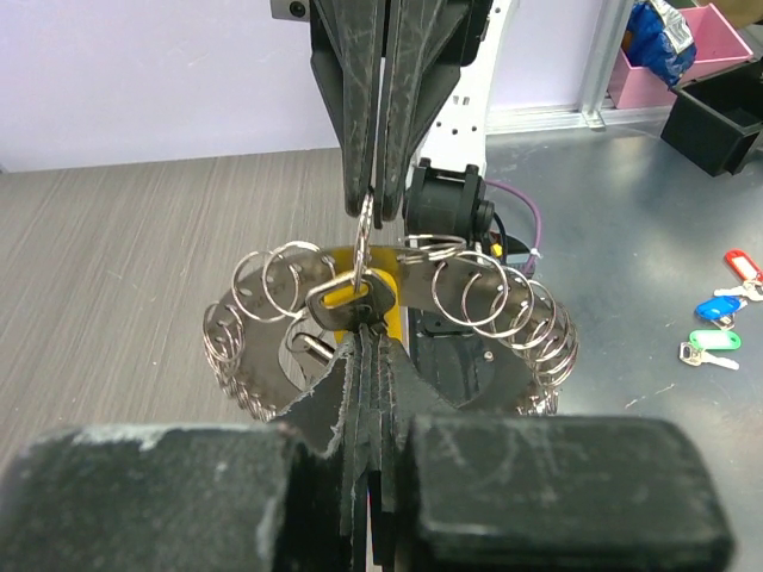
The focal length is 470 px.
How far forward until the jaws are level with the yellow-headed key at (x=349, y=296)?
Approximately 0.2 in
